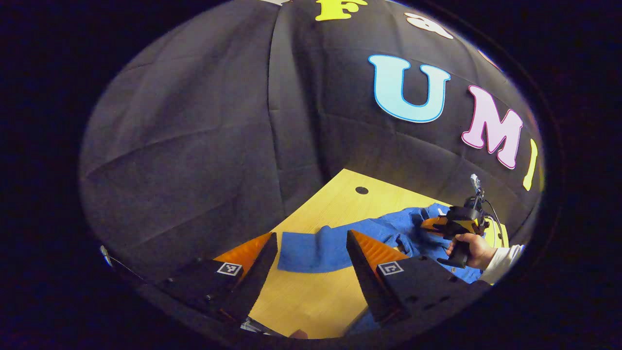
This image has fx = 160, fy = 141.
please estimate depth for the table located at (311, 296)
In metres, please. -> Approx. 0.225 metres
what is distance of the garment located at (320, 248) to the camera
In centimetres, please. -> Approx. 34.8 centimetres
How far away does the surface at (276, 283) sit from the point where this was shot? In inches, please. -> Approx. 10.0 inches
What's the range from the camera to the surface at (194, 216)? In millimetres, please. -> Approx. 574 millimetres
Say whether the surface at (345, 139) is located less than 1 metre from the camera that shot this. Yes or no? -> Yes
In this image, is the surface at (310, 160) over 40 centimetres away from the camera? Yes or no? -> Yes
